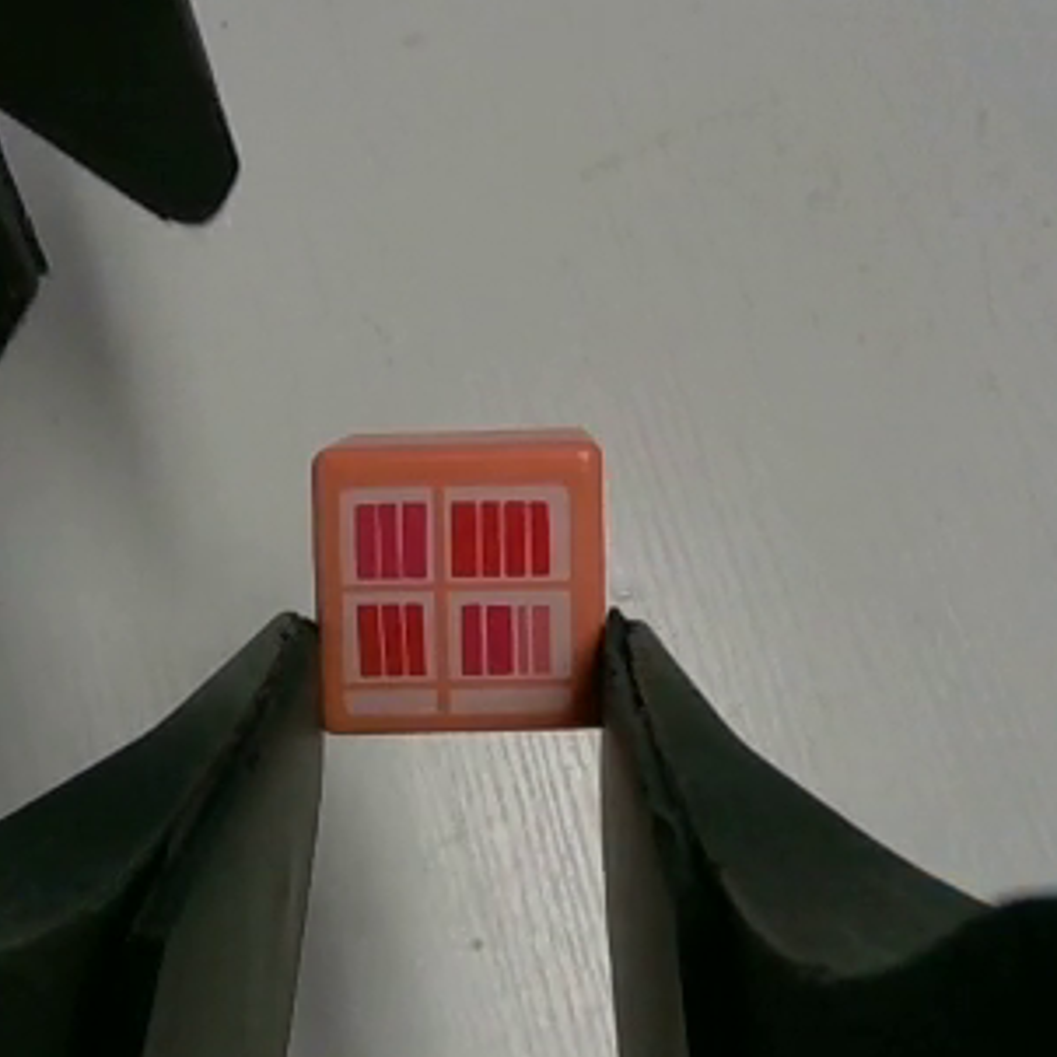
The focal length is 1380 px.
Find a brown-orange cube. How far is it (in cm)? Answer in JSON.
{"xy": [456, 540], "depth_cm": 14.1}
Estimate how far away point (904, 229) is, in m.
0.38
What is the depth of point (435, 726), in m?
0.14
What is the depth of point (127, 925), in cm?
7.5
